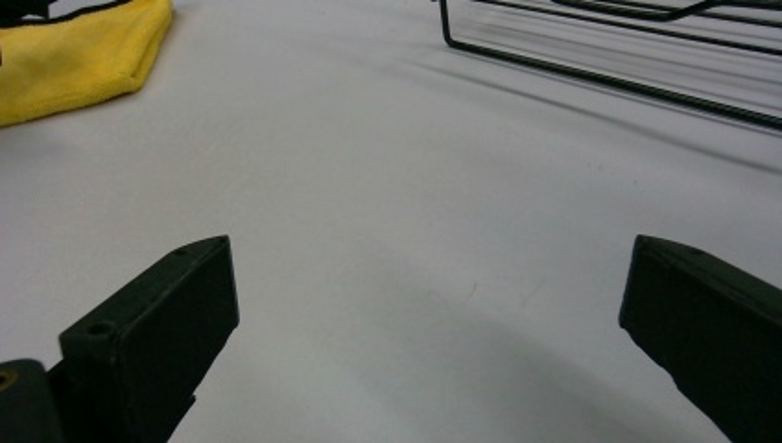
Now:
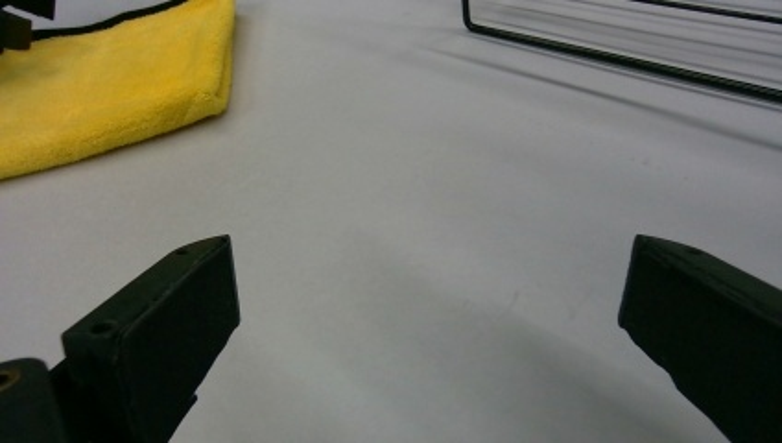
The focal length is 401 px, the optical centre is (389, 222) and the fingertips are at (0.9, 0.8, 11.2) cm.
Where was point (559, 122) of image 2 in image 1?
[530, 132]
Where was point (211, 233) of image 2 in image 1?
[208, 233]
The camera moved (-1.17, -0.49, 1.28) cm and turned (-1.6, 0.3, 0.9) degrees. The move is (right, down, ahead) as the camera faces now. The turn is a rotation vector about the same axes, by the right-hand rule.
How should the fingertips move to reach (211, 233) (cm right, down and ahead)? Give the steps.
Same point in image 1: (208, 233)
Lens distortion: small
With the camera's turn undone = (208, 233) rotated by (1.6, -0.3, -0.9) degrees = (206, 225)
Disparity in y = 225 - 233 = -8 px, too small to triangulate
Depth by eye ≈ 18.7 cm
Right of the camera = (x - centre x) · depth / focal length = (211 - 389) · 18.7 / 401 = -8.3 cm
Down from the camera = (y - centre y) · depth / focal length = (233 - 222) · 18.7 / 401 = 0.5 cm
From the fingertips = (right, down, depth) - fingertips = (-8.3, 0.5, 18.7) - (0.9, 0.8, 11.2) = (-9.2, -0.3, 7.5) cm
Between the fingers? no
